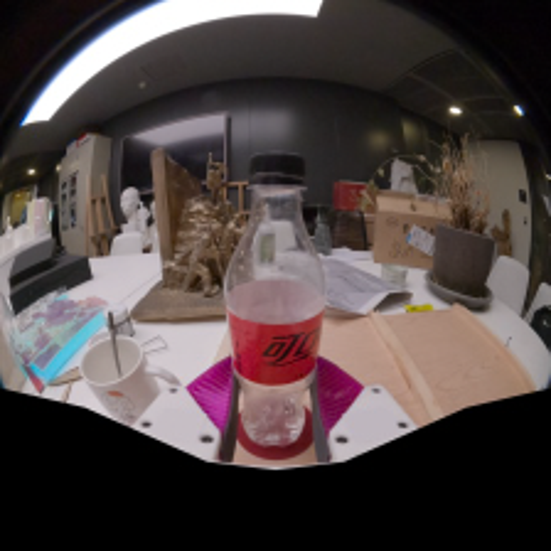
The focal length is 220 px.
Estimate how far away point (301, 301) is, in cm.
9.1
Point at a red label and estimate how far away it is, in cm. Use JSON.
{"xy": [264, 355], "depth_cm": 9.8}
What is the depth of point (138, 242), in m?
1.49
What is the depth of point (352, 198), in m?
1.92
